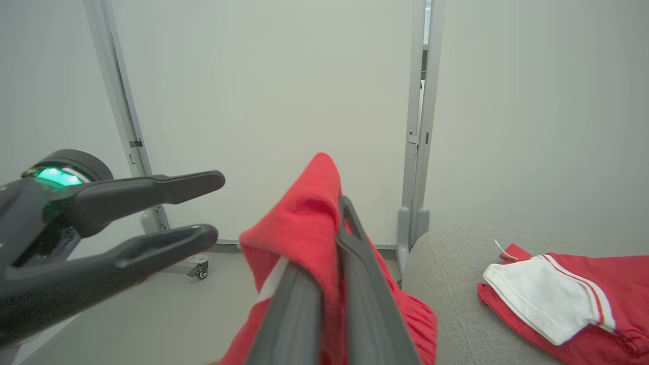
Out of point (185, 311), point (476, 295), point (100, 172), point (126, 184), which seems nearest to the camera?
point (126, 184)

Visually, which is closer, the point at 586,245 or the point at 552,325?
the point at 552,325

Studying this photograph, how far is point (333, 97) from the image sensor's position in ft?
2.614

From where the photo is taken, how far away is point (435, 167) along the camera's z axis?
821 millimetres

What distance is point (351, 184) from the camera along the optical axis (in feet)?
2.901

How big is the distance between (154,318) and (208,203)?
0.415 meters

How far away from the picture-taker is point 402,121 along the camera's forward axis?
0.794 metres

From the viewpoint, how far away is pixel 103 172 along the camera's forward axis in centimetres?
16.4

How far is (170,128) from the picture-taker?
89.8 cm

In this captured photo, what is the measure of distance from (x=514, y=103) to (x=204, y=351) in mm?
1132

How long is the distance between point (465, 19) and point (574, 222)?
29.67 inches

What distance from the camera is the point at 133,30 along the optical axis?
79.6cm

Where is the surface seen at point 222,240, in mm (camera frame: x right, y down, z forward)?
(-419, 246, 1030)

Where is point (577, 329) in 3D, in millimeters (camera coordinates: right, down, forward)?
(246, 144, 226)

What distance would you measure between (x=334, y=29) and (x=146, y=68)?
0.652m

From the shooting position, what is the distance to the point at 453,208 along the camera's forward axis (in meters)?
0.857

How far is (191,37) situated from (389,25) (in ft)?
2.031

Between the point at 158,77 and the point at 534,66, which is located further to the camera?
the point at 158,77

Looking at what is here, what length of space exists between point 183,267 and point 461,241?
946 mm

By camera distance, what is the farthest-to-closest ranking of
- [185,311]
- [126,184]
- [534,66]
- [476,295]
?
[185,311]
[534,66]
[476,295]
[126,184]

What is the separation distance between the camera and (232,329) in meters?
0.711

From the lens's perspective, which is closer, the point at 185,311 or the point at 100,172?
the point at 100,172

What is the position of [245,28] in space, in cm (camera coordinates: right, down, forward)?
(-24.3, -47.2, 75.8)
